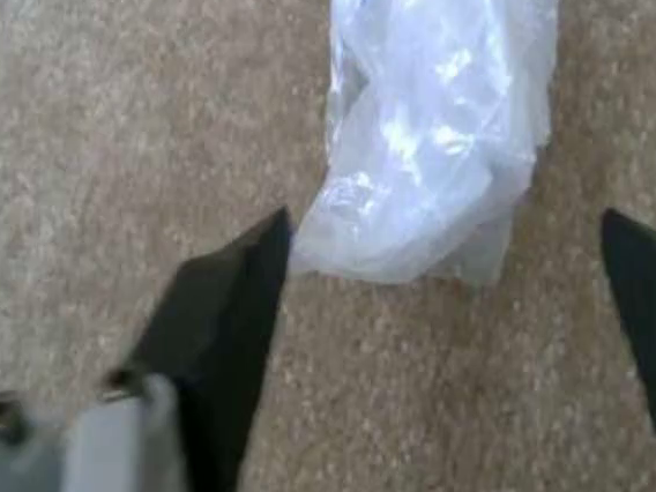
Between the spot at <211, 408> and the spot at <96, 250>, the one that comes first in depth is the spot at <211, 408>.
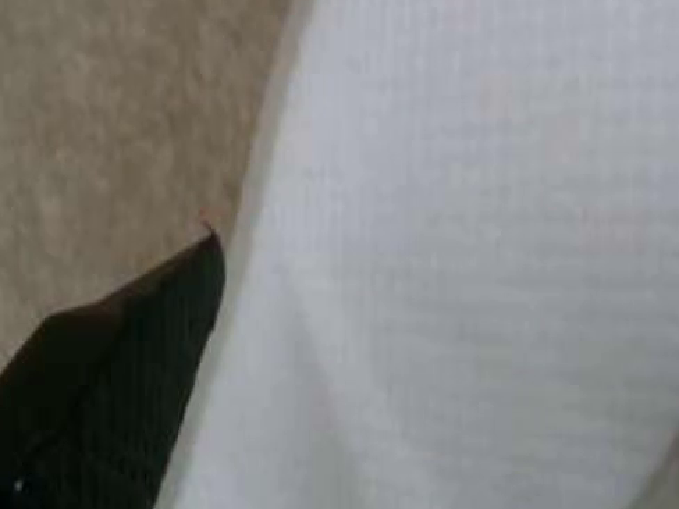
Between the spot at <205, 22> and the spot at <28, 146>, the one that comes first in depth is the spot at <205, 22>.
